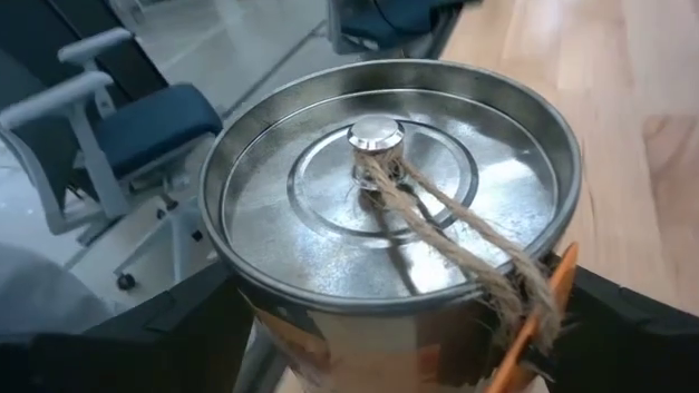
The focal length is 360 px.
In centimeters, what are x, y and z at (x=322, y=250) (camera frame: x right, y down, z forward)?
(-0.7, 1.4, 9.4)

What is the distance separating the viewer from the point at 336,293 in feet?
0.27

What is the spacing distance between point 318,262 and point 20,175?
10.666 feet

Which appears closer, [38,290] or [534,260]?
[534,260]

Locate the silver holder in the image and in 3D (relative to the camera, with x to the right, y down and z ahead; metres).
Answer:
(388,207), at (0.010, 0.003, 0.097)

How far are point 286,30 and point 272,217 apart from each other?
360.4 cm

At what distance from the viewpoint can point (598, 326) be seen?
66mm

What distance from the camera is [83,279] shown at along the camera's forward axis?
148.7 centimetres

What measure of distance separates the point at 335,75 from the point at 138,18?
555.0 centimetres

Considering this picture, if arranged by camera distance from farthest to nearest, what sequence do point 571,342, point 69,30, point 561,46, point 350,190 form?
point 69,30 > point 561,46 > point 350,190 > point 571,342

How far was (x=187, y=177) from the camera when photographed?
112.0cm

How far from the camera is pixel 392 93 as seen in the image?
146mm

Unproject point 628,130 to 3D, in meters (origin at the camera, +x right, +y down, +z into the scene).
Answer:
(0.170, -0.040, 0.219)

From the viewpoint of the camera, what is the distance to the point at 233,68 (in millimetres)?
2959

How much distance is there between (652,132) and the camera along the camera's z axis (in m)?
0.21

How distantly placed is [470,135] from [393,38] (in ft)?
5.12

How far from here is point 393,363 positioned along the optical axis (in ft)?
0.27

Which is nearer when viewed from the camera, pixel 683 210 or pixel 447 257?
pixel 447 257
